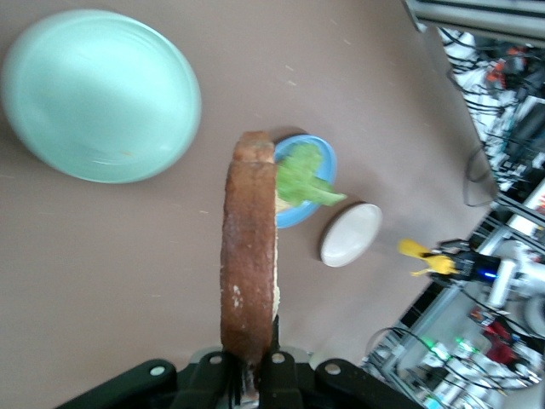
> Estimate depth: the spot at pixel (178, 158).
49.3 centimeters
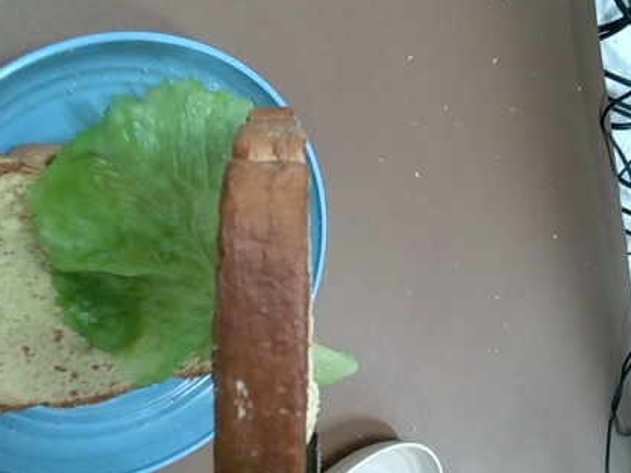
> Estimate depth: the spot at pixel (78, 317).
22.2 centimeters
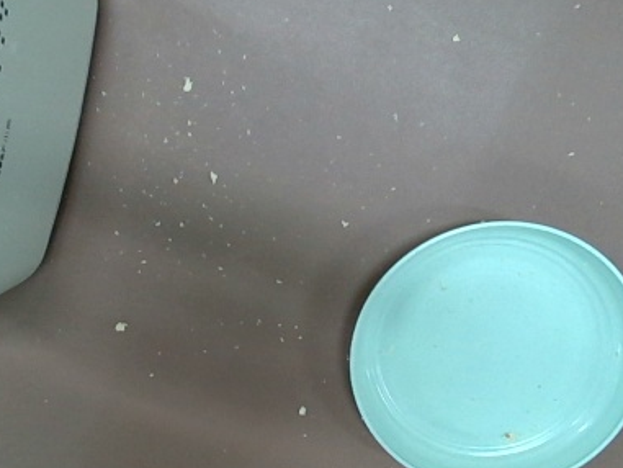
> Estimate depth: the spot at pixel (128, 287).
46.0 centimeters
